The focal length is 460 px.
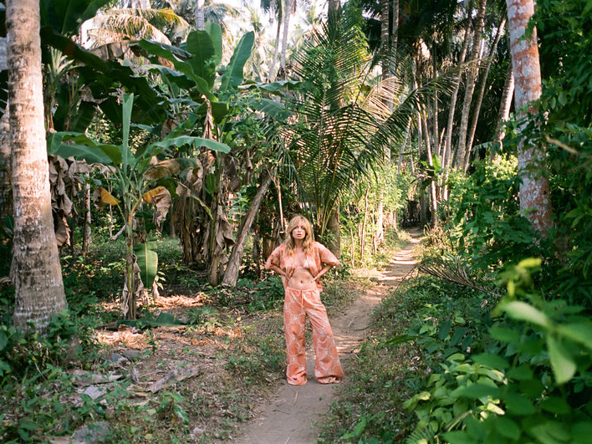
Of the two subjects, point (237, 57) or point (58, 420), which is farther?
point (237, 57)

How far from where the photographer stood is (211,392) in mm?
4697

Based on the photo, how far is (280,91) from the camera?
30.5 ft

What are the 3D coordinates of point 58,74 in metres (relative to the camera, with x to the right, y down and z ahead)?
(-3.84, -2.39, 7.46)

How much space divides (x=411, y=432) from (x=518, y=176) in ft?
6.39

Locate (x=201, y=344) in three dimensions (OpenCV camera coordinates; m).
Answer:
(-1.22, 1.58, 5.95)

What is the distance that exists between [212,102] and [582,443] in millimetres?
7274

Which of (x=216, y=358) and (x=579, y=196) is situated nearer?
(x=579, y=196)

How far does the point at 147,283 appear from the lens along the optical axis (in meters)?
7.00

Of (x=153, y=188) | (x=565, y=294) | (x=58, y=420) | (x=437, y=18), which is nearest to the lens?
(x=565, y=294)

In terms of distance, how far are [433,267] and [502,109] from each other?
22.4 feet

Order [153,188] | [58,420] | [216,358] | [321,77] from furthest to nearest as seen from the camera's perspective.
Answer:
1. [321,77]
2. [153,188]
3. [216,358]
4. [58,420]

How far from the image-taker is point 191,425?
4.13 m

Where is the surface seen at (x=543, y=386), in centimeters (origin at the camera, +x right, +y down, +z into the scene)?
(66, 44, 121)

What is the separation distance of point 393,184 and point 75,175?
11.0 metres

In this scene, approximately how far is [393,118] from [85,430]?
303 inches

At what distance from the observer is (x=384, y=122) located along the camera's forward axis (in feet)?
30.2

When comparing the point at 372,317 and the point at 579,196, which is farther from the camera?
the point at 372,317

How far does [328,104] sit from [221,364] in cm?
562

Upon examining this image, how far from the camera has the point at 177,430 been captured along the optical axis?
3.92 meters

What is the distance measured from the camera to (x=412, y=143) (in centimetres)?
2069

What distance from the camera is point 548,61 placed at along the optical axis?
4923 millimetres

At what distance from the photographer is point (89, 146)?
253 inches
